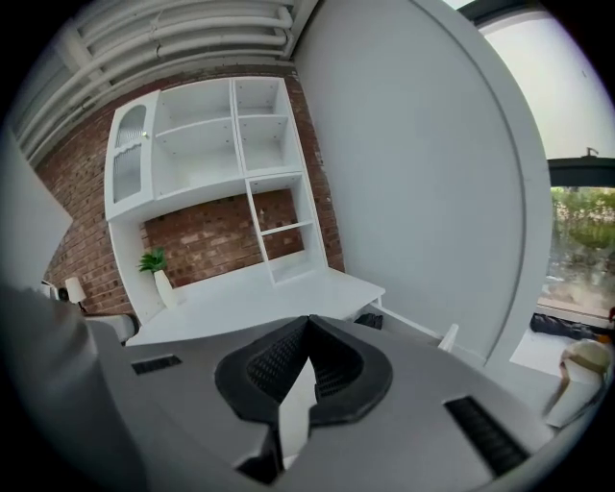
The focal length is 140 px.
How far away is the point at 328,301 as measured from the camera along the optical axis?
1.548 ft

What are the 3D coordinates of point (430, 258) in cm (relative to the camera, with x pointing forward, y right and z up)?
(53.5, 53.7, -5.9)

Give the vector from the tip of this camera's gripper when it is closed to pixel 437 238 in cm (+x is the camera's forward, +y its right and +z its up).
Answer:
(38.2, 53.7, 8.1)

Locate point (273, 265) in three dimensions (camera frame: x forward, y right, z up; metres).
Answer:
(0.887, -0.227, -0.126)

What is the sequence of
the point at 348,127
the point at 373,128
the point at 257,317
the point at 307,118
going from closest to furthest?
the point at 257,317, the point at 373,128, the point at 348,127, the point at 307,118

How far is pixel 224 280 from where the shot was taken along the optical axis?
78.3 cm

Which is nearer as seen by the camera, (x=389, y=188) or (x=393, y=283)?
(x=389, y=188)

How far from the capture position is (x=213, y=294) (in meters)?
0.694

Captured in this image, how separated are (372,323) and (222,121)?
3.406ft

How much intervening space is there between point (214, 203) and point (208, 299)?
56.4 centimetres

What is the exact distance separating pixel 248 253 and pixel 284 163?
61.6cm

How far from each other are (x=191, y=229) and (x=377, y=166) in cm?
111.6

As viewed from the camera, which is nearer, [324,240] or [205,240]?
[205,240]

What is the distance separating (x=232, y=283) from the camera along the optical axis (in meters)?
0.795

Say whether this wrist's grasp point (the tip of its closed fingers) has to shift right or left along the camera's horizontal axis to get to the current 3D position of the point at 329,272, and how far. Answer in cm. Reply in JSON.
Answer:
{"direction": "right", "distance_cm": 10.2}

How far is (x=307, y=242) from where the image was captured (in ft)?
2.823

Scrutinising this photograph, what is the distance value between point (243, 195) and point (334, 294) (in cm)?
79.0

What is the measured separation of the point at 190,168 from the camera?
65.5 cm

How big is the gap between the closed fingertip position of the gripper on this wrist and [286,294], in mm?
497

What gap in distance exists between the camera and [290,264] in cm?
92.5

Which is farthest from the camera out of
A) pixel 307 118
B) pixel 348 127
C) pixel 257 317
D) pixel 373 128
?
pixel 307 118

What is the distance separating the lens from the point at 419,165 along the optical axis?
46.7cm

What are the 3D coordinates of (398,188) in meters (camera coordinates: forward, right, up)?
(0.592, 0.412, 0.265)

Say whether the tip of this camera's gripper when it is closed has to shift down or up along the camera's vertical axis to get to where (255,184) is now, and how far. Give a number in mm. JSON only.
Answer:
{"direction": "up", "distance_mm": 348}

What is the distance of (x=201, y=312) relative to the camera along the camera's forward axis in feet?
1.716

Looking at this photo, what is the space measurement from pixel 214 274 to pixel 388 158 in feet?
3.841

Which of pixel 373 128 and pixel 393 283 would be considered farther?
pixel 393 283
